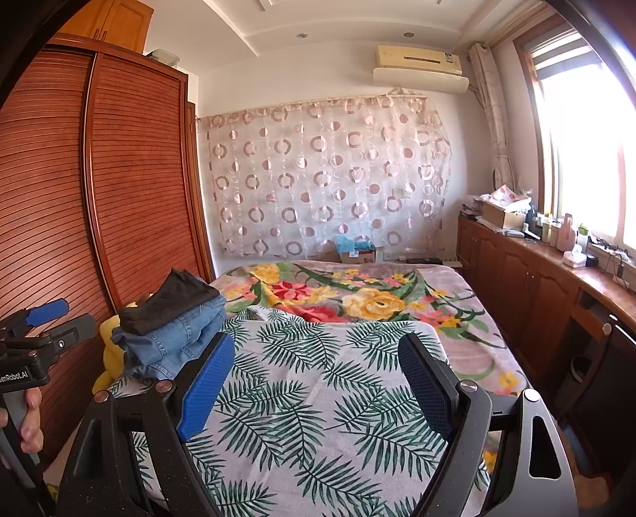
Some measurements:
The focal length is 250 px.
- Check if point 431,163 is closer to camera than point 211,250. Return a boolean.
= True
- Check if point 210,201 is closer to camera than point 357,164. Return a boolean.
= False
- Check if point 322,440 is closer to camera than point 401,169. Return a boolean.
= True
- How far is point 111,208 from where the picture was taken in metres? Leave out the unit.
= 0.69
